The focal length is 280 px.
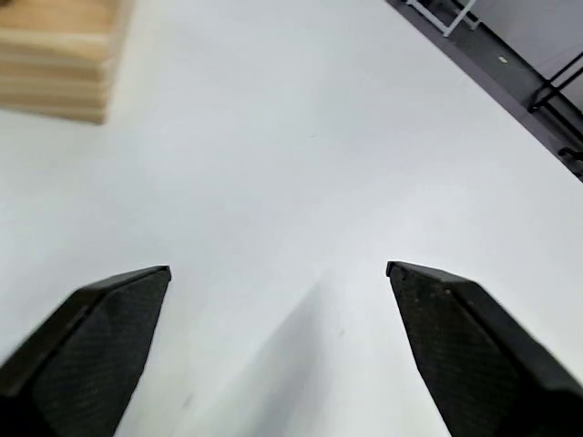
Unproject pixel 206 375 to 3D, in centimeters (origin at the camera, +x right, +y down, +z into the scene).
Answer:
(-2.9, 4.9, 9.8)

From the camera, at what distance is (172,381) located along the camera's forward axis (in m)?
0.094

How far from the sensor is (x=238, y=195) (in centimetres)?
13.6

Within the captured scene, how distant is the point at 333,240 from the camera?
14.6 centimetres

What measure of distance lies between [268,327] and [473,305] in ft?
0.244

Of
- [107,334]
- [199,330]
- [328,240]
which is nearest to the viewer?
[107,334]

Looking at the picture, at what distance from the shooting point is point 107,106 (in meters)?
0.131

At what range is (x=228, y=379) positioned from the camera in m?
0.100

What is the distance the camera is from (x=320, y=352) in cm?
11.6

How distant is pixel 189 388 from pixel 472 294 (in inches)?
3.57

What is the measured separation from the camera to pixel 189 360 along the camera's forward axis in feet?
0.322

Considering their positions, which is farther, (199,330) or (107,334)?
(199,330)

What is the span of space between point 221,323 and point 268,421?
38 mm

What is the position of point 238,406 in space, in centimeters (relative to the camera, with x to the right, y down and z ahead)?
(-1.7, 5.9, 9.7)

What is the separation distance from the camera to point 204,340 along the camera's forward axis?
4.05 inches

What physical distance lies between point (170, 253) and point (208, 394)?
54mm

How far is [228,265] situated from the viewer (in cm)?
11.9

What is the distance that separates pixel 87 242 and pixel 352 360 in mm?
115

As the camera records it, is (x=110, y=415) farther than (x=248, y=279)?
No

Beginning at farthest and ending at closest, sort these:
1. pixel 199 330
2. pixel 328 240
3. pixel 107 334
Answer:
pixel 328 240 > pixel 199 330 > pixel 107 334

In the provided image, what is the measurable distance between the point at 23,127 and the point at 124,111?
4.1 cm

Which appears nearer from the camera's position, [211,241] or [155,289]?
[155,289]

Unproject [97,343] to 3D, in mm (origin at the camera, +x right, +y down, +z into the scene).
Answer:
(-43, 24, 63)
